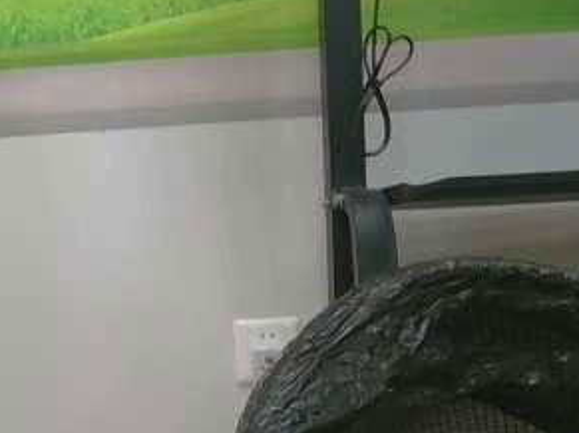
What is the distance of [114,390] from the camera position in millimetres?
1009

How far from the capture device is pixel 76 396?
39.54 inches

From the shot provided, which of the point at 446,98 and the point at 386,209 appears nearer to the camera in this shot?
the point at 386,209

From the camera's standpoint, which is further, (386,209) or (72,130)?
(72,130)

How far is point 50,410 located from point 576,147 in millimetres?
765

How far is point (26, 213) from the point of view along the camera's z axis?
3.288 feet

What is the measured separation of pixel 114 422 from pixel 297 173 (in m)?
0.408

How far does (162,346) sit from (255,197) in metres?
0.231

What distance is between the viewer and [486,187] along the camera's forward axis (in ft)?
2.470

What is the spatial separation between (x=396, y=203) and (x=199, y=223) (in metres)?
0.318

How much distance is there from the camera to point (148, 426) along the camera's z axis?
101.2 centimetres

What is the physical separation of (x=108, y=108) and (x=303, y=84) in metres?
0.251

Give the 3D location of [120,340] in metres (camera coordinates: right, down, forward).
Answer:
(-0.224, 0.164, 1.011)

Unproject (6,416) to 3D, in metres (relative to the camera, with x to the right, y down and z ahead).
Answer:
(-0.379, 0.267, 0.995)

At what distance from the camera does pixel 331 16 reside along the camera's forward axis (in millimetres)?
902

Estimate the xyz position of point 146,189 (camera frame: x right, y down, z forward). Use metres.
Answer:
(-0.187, -0.034, 1.017)

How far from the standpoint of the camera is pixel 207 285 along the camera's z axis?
3.356 feet

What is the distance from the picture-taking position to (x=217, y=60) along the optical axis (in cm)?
102.9

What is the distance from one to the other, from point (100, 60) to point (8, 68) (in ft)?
0.389

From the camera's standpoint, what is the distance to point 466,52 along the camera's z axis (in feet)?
3.482

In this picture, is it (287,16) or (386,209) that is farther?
(287,16)
